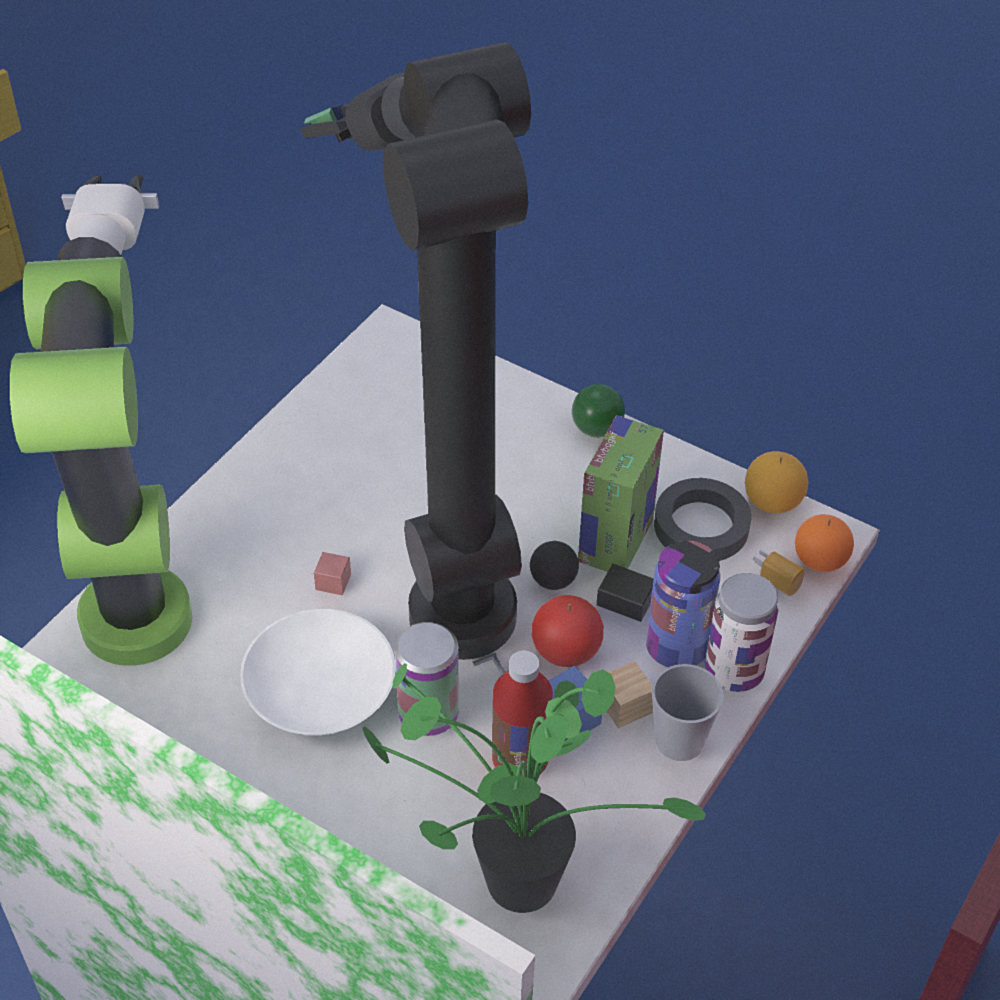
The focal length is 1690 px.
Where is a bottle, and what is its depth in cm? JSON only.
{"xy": [518, 707], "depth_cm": 168.6}
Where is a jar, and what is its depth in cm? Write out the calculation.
Location: (742, 631)
Edges: (711, 626), (772, 638)
Apparent size = √((772 - 711)² + (638 - 626)²) = 62 px
Actual size ≈ 6.5 cm
Distance from the camera = focal length × actual size / apparent size = 1690 × 6.5 / 62 = 177.2 cm
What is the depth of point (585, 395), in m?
2.074
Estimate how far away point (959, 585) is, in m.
2.913
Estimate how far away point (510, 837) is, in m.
1.628
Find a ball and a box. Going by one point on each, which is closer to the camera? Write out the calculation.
Ball: at (596, 409), depth ≈ 206.4 cm
Box: at (619, 494), depth ≈ 186.3 cm
Compare the depths: 186.3 < 206.4
Answer: box
